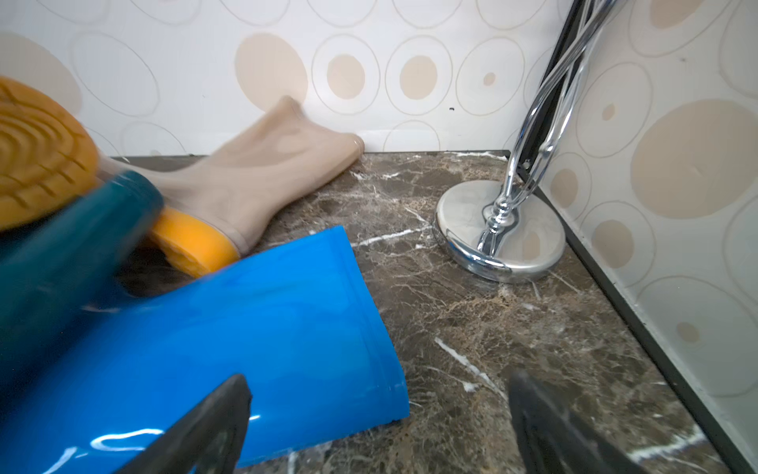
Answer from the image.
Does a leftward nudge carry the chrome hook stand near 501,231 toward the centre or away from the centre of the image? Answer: Toward the centre.
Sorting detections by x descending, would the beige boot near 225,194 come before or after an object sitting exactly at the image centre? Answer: After.
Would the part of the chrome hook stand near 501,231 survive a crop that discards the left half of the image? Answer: Yes.
